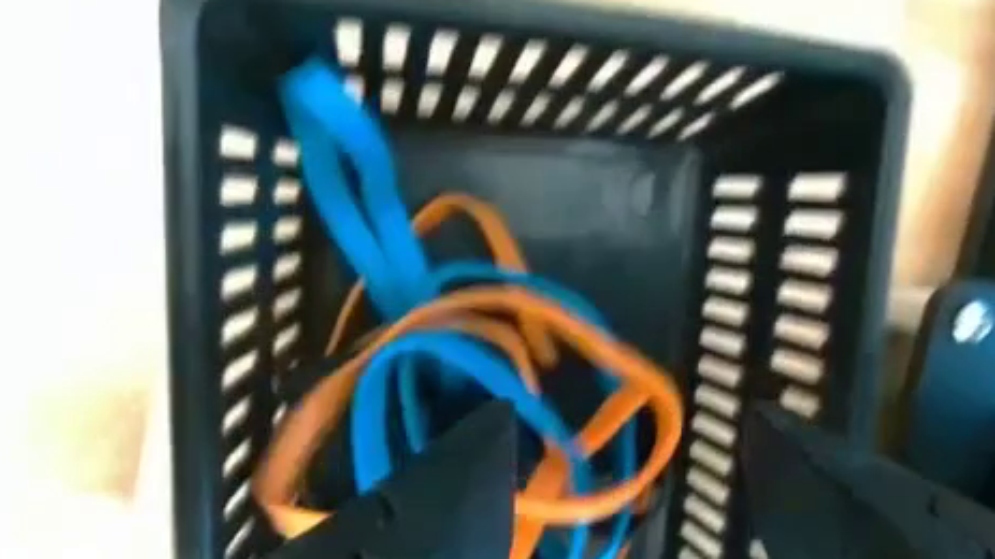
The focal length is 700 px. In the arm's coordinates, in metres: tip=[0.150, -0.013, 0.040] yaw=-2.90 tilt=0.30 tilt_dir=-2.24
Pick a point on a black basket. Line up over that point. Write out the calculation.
Black basket: at (534, 78)
Going straight down, the gripper lands at: (596, 386)
Error right in the picture ≈ -0.012 m
Error up in the picture ≈ 0.056 m
Picture right, in the arm's axes = (cos(yaw), sin(yaw)) = (cos(-2.90), sin(-2.90)) = (-0.971, -0.239)
Picture up, in the arm's axes = (-sin(yaw), cos(yaw)) = (0.239, -0.971)
Move = error right × picture right + error up × picture up = -0.012 × (-0.971, -0.239) + 0.056 × (0.239, -0.971) = (0.025, -0.052) m
New position = tip + move = (0.150, -0.013) + (0.025, -0.052) = (0.175, -0.065) m
Length of the move = √(0.025² + (-0.052)²) = 0.058 m
Lined up already (within 0.02 m)? 0.058 ≥ 0.02, so no
